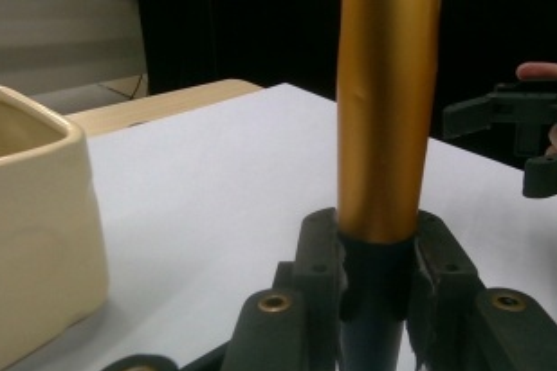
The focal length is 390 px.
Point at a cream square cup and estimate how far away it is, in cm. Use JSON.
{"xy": [27, 251], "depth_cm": 16.6}
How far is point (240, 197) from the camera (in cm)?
34.6
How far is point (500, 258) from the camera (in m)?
0.349
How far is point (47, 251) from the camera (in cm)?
17.4
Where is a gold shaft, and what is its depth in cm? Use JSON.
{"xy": [388, 38], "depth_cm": 6.2}
